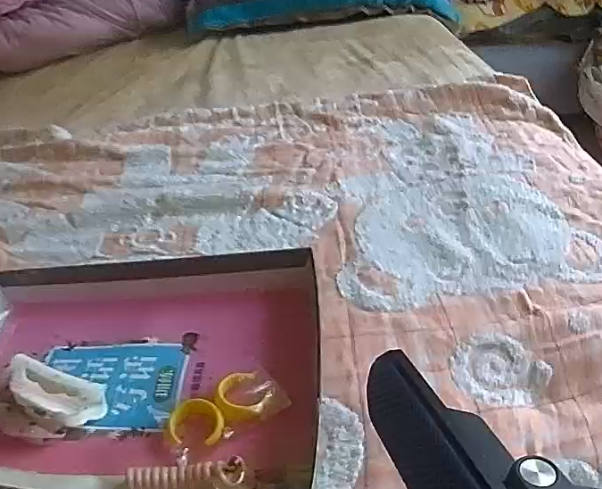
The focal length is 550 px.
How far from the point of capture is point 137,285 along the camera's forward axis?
45.8 cm

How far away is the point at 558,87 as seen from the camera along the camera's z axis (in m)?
1.500

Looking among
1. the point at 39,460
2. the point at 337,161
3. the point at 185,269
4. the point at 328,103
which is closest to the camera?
the point at 39,460

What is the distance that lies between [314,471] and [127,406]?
0.509ft

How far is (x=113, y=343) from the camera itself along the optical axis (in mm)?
419

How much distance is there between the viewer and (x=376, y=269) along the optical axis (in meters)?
0.471

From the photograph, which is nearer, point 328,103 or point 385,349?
point 385,349

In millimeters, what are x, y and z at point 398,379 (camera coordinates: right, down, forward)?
(21, 27, 108)

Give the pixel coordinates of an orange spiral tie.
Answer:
(169,478)

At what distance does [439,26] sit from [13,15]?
104.6cm

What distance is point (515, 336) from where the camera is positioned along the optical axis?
0.384m

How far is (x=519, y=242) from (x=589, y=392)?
0.559ft

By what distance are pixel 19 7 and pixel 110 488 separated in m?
1.300

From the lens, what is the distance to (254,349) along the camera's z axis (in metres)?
0.403

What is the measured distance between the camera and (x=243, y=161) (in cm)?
66.9

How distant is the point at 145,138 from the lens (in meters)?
0.746

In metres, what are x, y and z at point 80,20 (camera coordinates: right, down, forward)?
(-0.537, -0.570, 1.223)

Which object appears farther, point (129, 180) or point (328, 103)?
point (328, 103)
